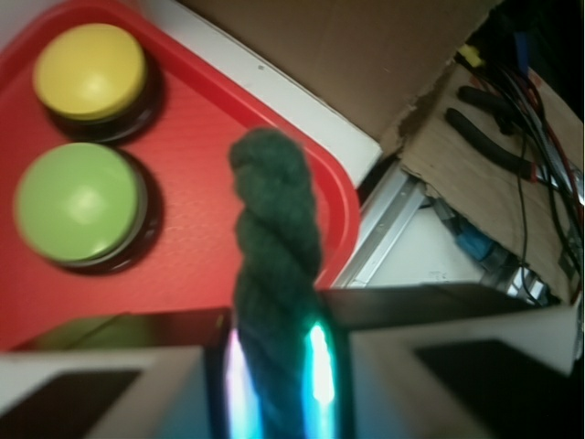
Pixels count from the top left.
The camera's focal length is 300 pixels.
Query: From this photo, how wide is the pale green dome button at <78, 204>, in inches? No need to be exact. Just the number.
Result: 3
